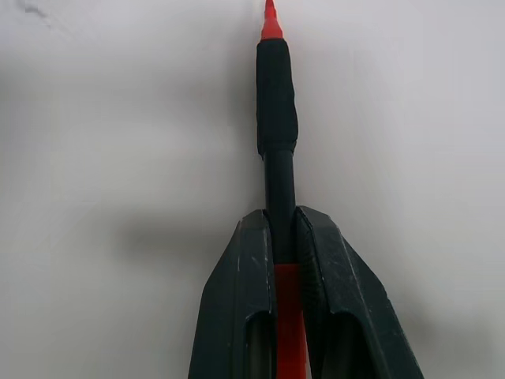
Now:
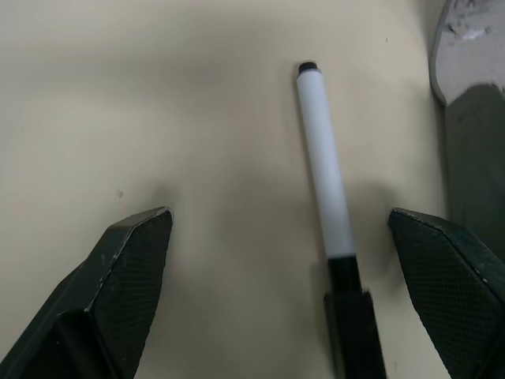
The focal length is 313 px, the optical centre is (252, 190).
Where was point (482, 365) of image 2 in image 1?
on the gripper
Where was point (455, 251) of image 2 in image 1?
on the gripper
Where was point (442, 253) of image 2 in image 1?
on the gripper
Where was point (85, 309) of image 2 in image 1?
on the gripper
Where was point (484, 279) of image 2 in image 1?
on the gripper
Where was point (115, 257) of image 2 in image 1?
on the gripper
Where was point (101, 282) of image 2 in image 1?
on the gripper
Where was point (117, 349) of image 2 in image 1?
on the gripper
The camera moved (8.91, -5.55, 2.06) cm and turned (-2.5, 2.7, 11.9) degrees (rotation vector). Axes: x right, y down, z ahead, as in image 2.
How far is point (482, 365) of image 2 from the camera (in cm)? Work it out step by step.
Match in image 1: it moves with the camera, so can't triangulate
Depth ≈ 6.2 cm
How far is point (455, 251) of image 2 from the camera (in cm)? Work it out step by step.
Match in image 1: it moves with the camera, so can't triangulate
Depth ≈ 6.8 cm
